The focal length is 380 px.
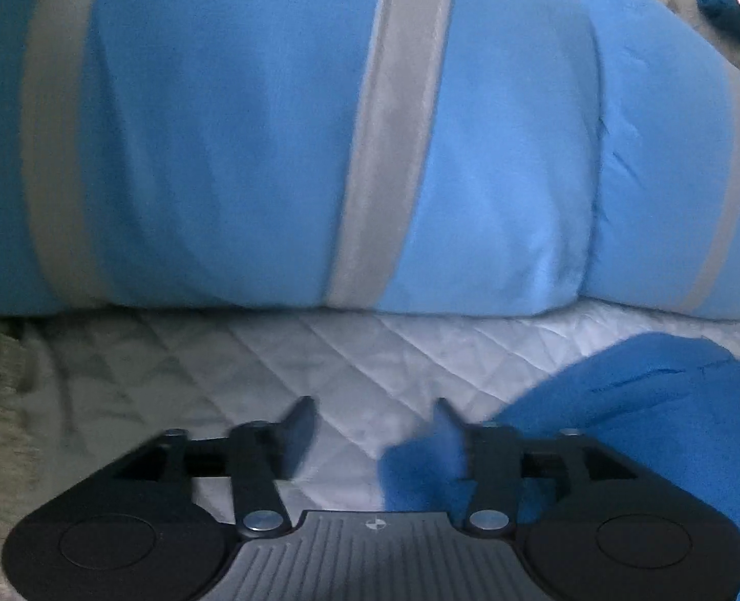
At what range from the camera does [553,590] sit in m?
0.039

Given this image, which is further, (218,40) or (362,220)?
(362,220)

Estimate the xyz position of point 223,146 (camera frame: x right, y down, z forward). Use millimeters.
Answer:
(-78, -83, 183)

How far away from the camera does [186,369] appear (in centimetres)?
25.0

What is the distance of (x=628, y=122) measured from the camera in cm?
24.5

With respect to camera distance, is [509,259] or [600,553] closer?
[600,553]

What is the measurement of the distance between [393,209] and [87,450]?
25.8cm

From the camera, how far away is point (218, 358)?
261 millimetres

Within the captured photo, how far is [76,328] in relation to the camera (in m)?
0.247

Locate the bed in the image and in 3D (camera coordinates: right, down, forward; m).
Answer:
(294,367), at (-0.054, 0.048, 0.268)

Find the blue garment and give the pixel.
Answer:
[657,404]

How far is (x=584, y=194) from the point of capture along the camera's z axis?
0.259m

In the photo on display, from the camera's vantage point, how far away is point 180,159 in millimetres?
178

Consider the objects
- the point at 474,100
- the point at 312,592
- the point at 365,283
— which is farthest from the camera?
the point at 365,283

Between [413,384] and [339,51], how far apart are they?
0.737ft

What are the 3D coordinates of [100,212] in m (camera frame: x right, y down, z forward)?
(-0.155, -0.053, 0.176)

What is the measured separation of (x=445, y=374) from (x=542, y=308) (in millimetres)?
96

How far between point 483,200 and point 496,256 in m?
0.043

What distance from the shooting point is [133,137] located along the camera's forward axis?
0.163m
